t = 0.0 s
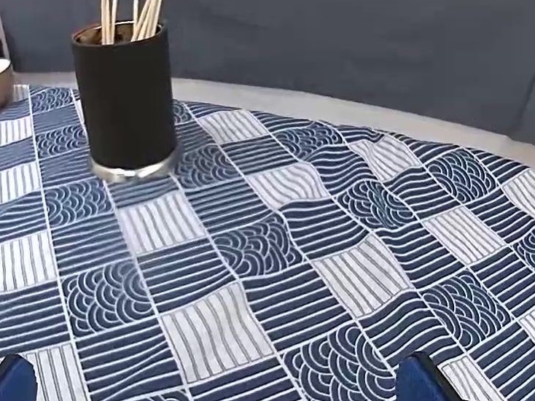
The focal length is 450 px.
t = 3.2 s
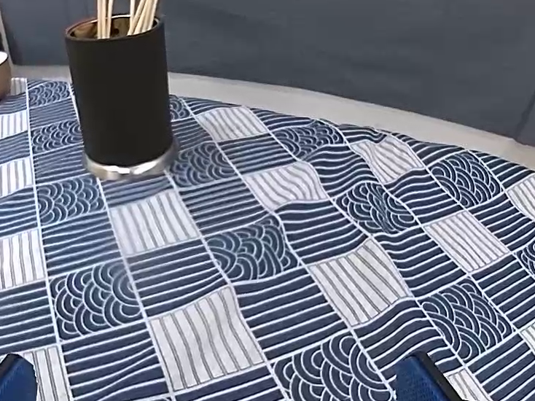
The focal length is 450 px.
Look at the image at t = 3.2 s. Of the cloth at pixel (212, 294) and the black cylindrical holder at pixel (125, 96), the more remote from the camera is the black cylindrical holder.
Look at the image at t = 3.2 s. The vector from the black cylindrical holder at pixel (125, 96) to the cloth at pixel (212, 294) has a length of 222mm.
